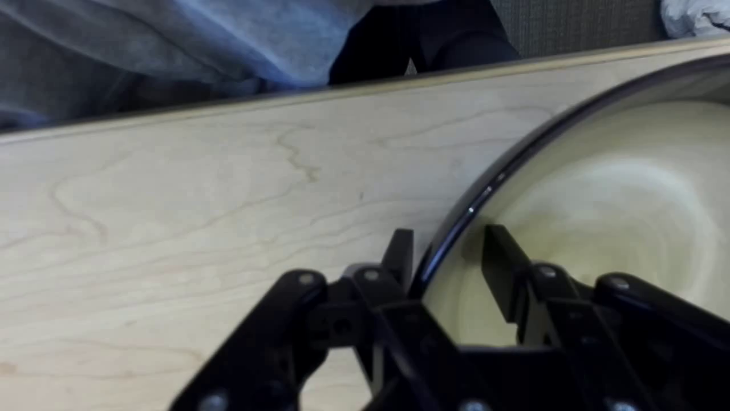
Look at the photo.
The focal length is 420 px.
Query: Which sits closer to the camera, the bowl at (628, 228) or the point at (505, 81), in this frame?
Result: point at (505, 81)
Query: Give me the depth of the point at (188, 283). Measure in mm. Digits only.
Result: 172
Query: Camera distance of the point at (117, 72) in mm? Digits only.
Result: 171
